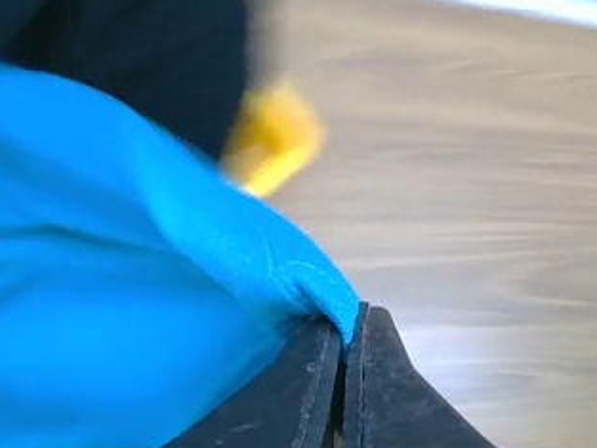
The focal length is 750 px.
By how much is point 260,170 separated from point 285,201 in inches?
2.75

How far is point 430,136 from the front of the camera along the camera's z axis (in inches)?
22.70

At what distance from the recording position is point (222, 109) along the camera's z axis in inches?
17.19

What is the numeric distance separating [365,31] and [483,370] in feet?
0.903

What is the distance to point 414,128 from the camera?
22.59 inches

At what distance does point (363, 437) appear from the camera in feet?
0.264

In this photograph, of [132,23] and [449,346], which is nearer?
[132,23]

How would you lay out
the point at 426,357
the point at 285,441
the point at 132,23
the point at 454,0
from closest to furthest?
the point at 285,441 < the point at 132,23 < the point at 426,357 < the point at 454,0

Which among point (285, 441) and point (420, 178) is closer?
point (285, 441)

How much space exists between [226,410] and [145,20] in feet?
1.141

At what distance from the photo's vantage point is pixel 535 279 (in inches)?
22.62

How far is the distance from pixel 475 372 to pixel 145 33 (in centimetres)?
32.4

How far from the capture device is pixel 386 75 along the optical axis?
0.578 metres

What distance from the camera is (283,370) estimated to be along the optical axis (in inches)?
4.11

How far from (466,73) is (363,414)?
554 millimetres

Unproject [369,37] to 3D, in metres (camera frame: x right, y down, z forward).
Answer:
(0.056, -0.146, 0.581)

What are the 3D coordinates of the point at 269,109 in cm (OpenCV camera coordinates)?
(-1.7, -7.1, 46.8)

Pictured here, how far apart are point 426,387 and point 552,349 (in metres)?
0.507

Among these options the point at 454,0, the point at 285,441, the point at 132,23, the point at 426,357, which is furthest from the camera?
the point at 454,0

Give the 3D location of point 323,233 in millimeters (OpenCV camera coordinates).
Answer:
(18, 7, 526)

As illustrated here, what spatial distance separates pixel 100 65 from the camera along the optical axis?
399mm

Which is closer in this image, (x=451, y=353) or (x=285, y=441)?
(x=285, y=441)

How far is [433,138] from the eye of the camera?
0.577 metres
